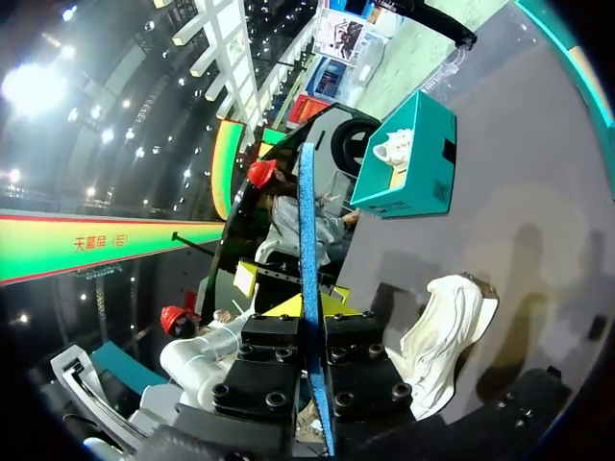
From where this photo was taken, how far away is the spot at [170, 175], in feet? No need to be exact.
17 feet
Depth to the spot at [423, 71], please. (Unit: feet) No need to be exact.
7 feet
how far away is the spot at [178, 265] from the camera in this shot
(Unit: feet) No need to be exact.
19 feet
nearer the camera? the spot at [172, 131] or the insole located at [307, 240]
The insole located at [307, 240]
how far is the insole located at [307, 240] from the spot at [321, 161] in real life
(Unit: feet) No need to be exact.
9 feet
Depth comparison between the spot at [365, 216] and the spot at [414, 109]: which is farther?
The spot at [365, 216]
